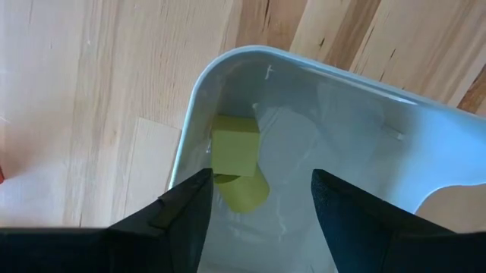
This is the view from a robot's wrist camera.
Question: How wide is the yellow-green block located at column 235, row 132 where the fingers would close on it? A rough figure will do. Answer in a sentence.
Answer: Width-wise, the yellow-green block located at column 235, row 132 comes in at 1 inch.

